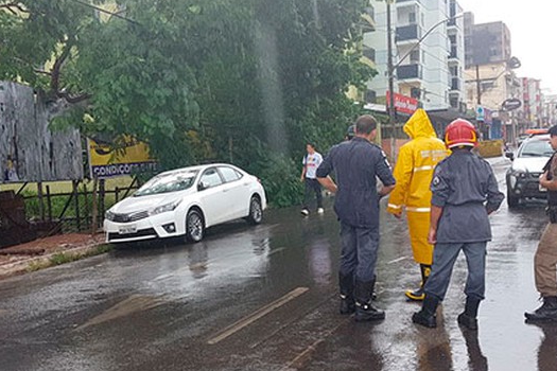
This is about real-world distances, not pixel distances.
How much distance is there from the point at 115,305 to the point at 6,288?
2.64 m

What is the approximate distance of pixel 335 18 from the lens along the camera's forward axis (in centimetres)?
1936

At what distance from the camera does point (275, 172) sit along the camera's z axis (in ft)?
65.7

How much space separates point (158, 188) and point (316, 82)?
8.80 m

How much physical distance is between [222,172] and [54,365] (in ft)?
29.3

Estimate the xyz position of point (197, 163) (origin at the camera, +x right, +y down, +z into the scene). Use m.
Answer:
(-2.53, -0.68, 19.61)

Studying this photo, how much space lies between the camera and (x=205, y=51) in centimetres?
1522

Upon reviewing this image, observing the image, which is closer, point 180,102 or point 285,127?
point 180,102

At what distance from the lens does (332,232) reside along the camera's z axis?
12338mm

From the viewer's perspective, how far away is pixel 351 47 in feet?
71.3

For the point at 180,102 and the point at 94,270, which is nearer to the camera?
the point at 94,270

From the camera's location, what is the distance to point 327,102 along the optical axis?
70.3 feet

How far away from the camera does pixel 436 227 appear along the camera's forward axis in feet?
18.4

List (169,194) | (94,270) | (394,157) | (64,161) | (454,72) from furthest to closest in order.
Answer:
1. (454,72)
2. (394,157)
3. (64,161)
4. (169,194)
5. (94,270)

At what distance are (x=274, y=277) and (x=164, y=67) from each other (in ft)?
23.2

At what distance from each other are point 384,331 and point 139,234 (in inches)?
278

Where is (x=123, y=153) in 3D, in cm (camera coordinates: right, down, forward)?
(-409, -86, 1655)

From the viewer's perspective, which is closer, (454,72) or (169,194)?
(169,194)

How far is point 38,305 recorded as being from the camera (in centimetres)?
763

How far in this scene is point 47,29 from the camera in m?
13.8

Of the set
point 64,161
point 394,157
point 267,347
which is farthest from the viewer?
point 394,157

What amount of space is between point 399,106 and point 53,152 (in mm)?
26399

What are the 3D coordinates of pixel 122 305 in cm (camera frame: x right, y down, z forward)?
(-182, 140, 731)
